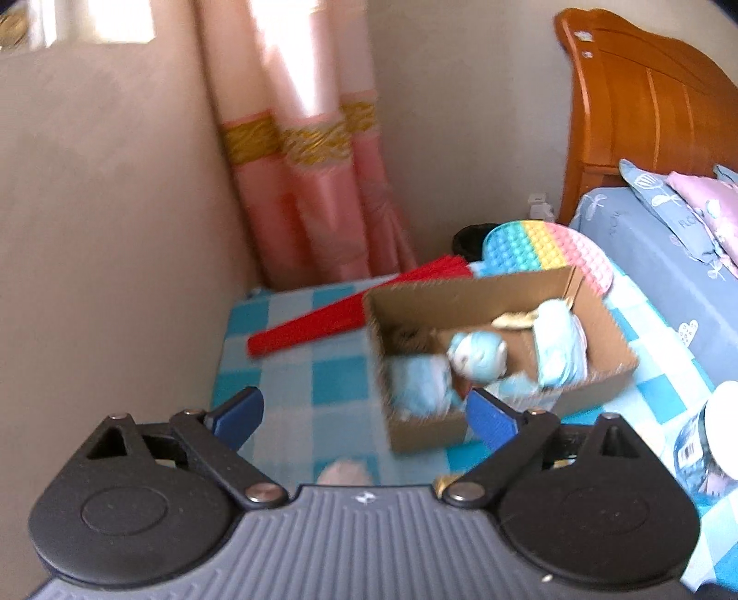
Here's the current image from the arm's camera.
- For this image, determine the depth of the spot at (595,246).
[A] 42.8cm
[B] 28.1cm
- A
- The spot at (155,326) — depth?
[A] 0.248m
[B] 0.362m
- A
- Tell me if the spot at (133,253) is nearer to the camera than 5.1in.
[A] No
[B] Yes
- A
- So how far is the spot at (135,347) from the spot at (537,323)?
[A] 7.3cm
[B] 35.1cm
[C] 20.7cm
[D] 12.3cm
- B
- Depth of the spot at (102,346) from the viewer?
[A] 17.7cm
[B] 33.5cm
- A
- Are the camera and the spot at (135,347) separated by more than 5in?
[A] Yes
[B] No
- A
